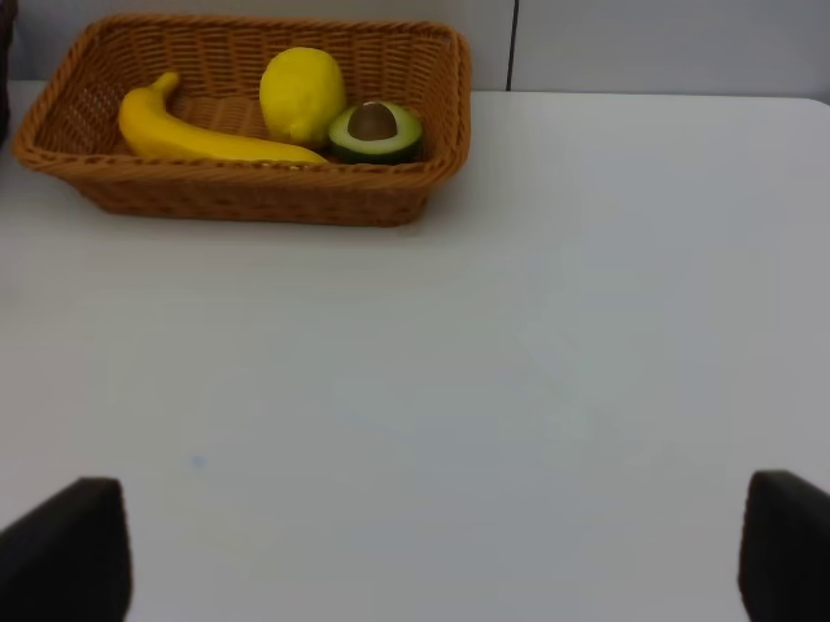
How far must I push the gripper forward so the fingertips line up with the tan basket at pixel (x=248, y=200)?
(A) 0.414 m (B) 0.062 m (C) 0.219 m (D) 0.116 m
A

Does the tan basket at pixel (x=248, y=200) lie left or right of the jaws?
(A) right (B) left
B

